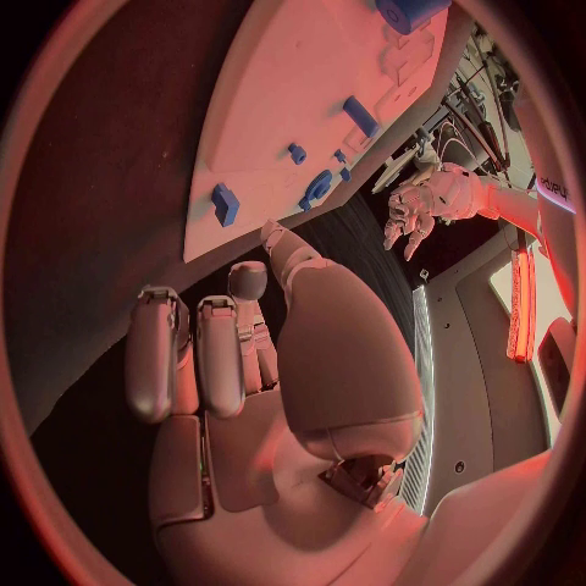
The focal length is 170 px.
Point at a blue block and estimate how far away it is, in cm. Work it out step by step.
Location: (226, 204)
Edges: (216, 186), (233, 221)
Apparent span = sqrt((233 - 216)^2 + (221 - 186)^2) = 39 px
True span: about 3.1 cm
Distance from the camera = focal length * true span / apparent span = 170 * 3.1 / 39 = 13.5 cm
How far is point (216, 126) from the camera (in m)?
0.074
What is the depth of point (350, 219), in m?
1.725
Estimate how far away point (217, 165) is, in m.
0.094
